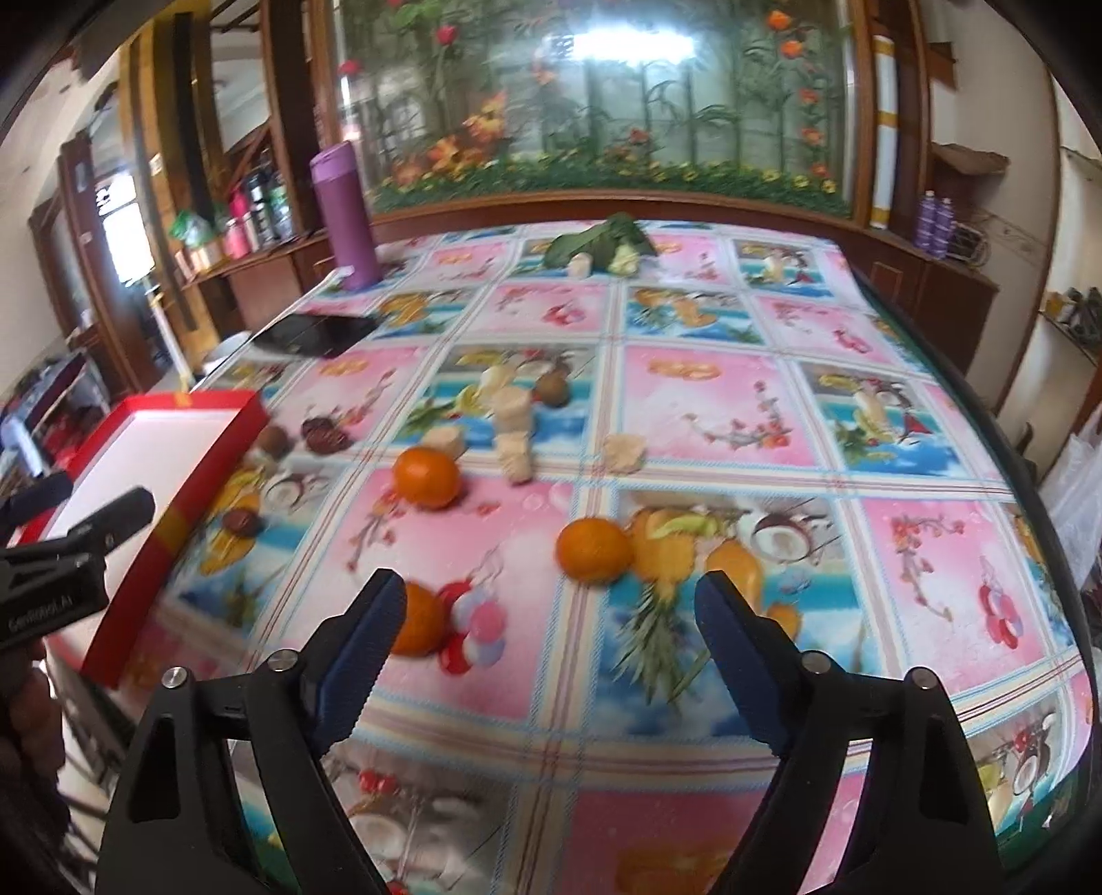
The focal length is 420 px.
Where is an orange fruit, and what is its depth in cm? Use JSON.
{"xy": [594, 551], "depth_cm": 16.2}
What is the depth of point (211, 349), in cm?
166.1
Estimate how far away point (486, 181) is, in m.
1.168
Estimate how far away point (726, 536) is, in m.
0.190
